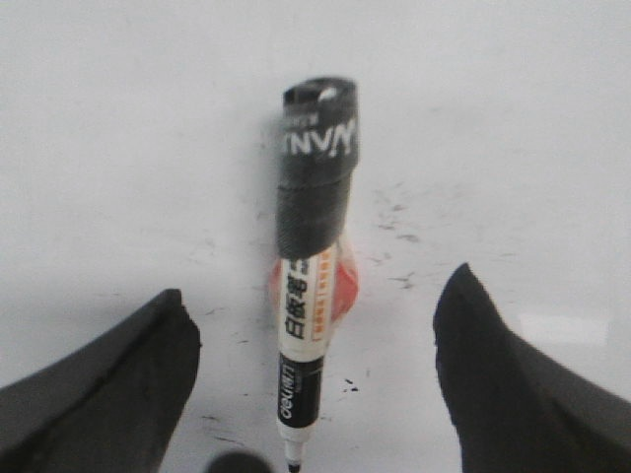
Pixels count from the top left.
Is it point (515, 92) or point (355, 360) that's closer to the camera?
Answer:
Closer: point (515, 92)
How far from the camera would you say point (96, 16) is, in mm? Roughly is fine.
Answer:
Maybe 136 millimeters.
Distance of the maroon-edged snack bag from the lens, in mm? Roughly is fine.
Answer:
There isn't a maroon-edged snack bag in this view.
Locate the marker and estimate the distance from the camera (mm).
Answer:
(311, 286), 138 millimeters
